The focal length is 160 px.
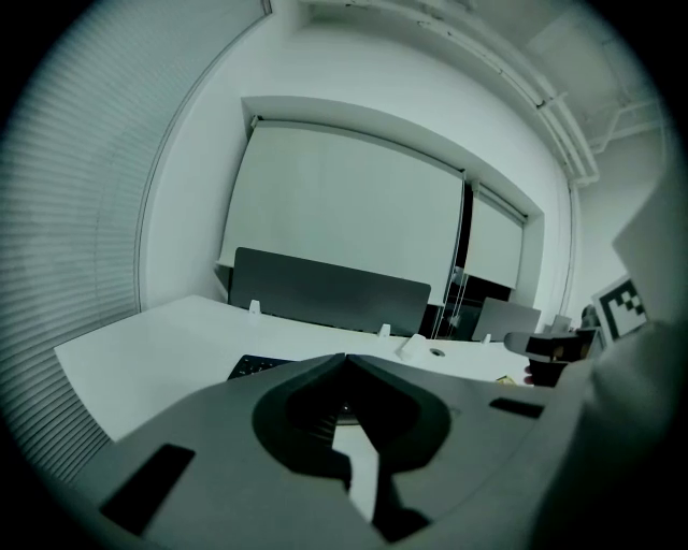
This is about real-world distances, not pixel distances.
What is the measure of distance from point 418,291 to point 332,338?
0.39 meters

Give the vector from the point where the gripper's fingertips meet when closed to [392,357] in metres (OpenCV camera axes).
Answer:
(0.157, 0.224, 0.392)

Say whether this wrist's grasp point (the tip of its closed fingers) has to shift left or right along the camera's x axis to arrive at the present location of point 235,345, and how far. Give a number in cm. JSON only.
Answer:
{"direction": "left", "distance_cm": 30.8}

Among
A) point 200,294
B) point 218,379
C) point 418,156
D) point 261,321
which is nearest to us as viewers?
point 218,379

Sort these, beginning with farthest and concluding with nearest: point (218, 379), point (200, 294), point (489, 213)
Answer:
point (489, 213) → point (200, 294) → point (218, 379)

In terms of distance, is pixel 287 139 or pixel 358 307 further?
pixel 287 139

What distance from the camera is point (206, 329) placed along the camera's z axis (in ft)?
1.32

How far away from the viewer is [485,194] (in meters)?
0.88

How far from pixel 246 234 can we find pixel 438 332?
1.24 m

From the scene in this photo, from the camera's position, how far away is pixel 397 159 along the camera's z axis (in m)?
0.76

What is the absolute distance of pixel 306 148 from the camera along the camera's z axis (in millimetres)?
704

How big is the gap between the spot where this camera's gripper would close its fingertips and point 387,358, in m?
0.46

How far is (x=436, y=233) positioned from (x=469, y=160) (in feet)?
1.73

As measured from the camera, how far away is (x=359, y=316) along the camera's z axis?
62.8 cm

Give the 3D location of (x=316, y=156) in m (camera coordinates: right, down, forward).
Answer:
(-0.139, -0.607, 0.714)

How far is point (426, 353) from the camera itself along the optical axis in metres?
0.55

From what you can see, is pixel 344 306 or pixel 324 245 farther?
pixel 324 245

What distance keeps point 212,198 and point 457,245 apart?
1.33 m

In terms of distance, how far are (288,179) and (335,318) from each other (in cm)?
69.4

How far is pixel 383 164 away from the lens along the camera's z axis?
29.57 inches

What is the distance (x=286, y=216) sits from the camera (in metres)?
0.74

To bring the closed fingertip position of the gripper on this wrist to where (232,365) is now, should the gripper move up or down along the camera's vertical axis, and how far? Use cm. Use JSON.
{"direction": "down", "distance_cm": 16.0}

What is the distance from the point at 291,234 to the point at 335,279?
0.34 meters

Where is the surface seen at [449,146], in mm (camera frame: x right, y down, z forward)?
(592, -721, 671)

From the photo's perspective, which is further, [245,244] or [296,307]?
[245,244]

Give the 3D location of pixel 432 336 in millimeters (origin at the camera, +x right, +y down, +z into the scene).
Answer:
(544, 380, 891)

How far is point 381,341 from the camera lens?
600mm
